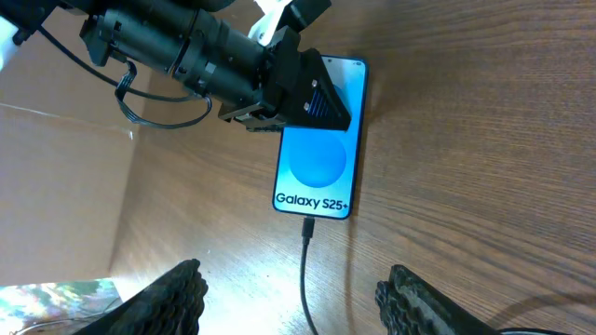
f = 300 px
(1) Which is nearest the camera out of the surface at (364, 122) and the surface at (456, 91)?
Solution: The surface at (456, 91) is closer.
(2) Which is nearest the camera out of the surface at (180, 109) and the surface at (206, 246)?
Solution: The surface at (206, 246) is closer.
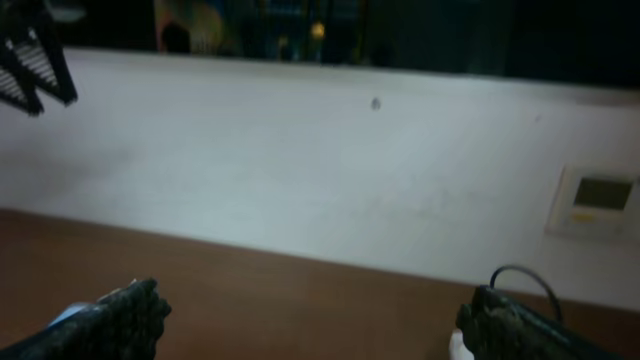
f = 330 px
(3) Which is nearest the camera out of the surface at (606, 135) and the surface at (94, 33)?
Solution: The surface at (606, 135) is closer.
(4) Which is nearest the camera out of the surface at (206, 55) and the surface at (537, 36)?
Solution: The surface at (537, 36) is closer.
